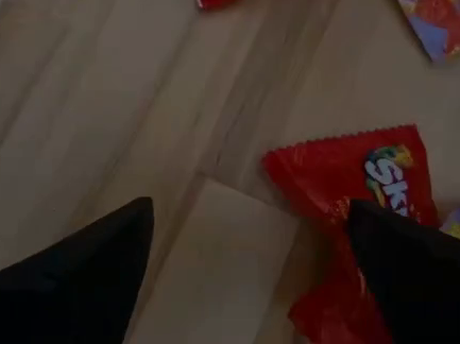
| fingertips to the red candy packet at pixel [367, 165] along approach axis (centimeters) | 2.1 |
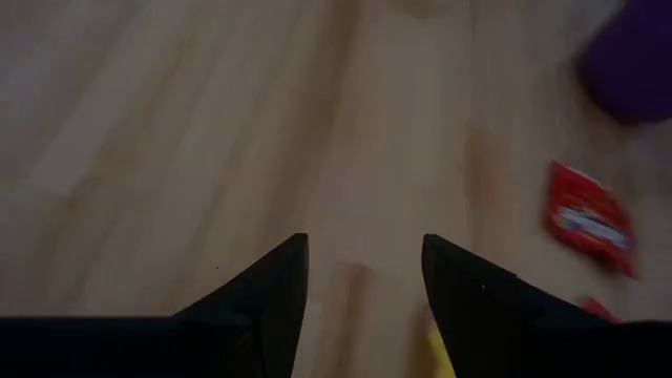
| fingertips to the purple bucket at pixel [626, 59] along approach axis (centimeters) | 24.1 |
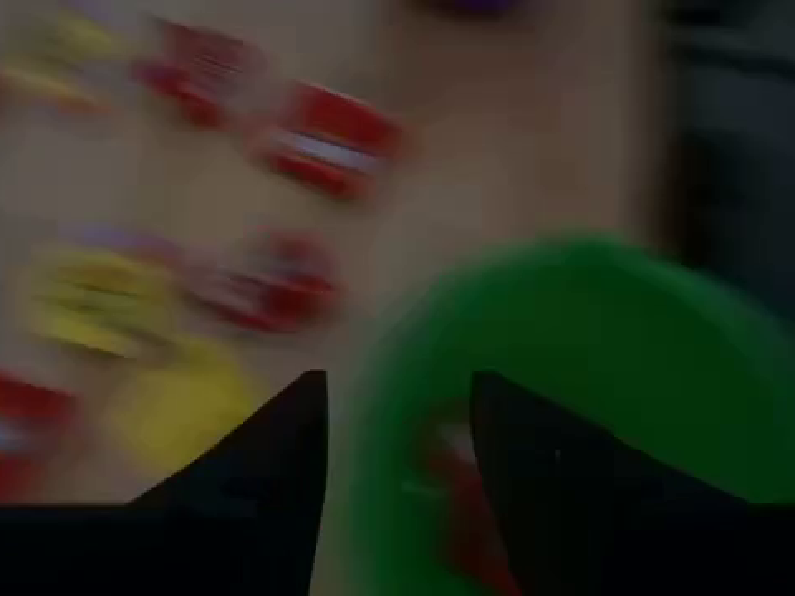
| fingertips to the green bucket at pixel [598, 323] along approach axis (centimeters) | 9.1 |
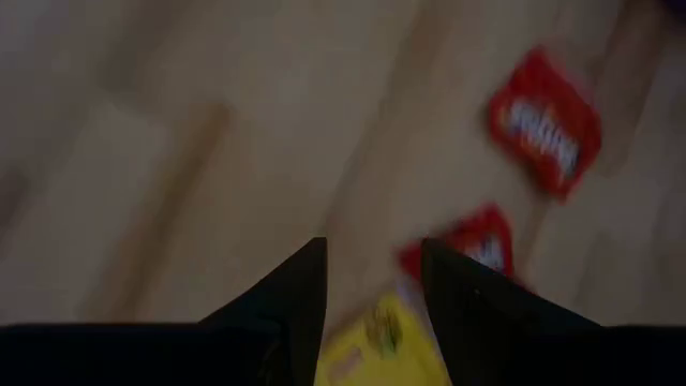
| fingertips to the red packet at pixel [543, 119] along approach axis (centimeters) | 13.5 |
